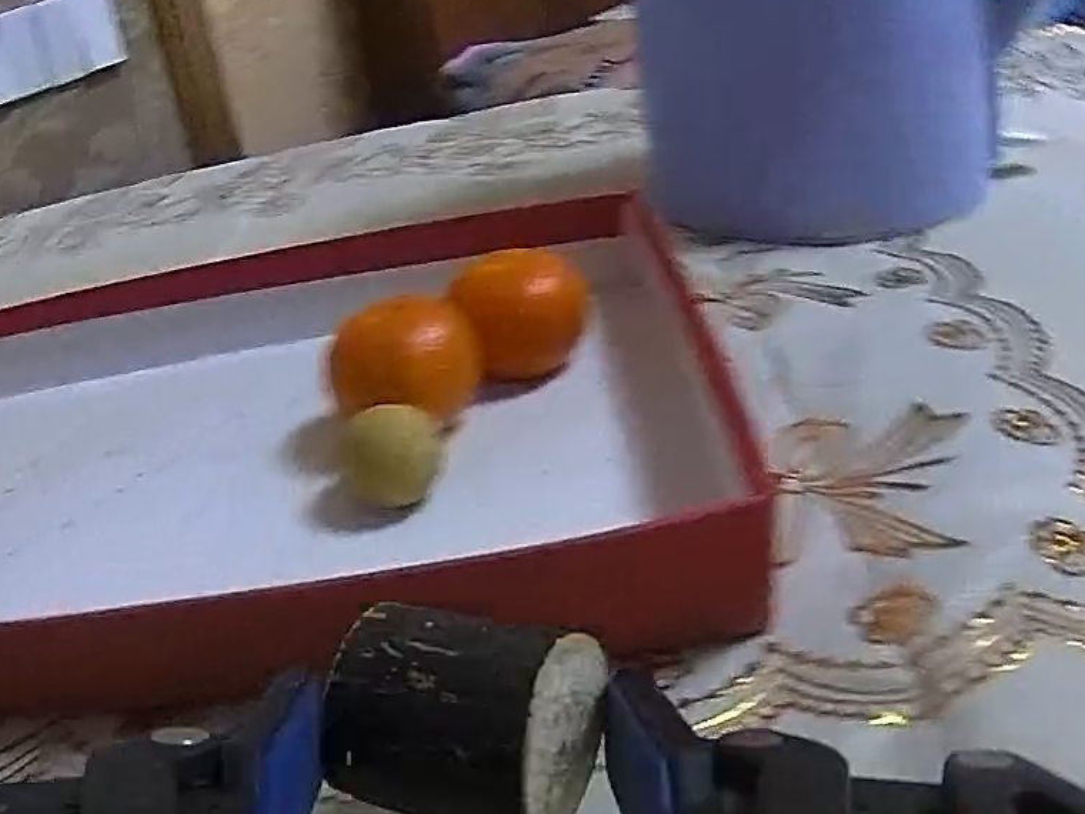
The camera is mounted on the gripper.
Where would you grab the blue kettle located at (823, 32), its right or left side, to pull it out toward the nearest side edge of the image?
Answer:
right
Suppose the small yellow-green fruit located at (394, 450) gets the label 'larger item' and the blue kettle located at (823, 32) gets 'smaller item'. Is that labeling mistaken?
Answer:
yes
After a horizontal flip of the picture, which one should I tell a viewer is the rightmost, the blue kettle located at (823, 32) or the dark sugarcane chunk located at (458, 721)?
Answer:
the dark sugarcane chunk
Which of the blue kettle located at (823, 32) or the small yellow-green fruit located at (394, 450) would throw a shadow covering less area if both stood equally far from a single light?
Answer:
the small yellow-green fruit
When rendering a z-buffer whose values increase with distance from the camera, which has the smaller value, the blue kettle located at (823, 32) or the dark sugarcane chunk located at (458, 721)?
Answer:
the dark sugarcane chunk
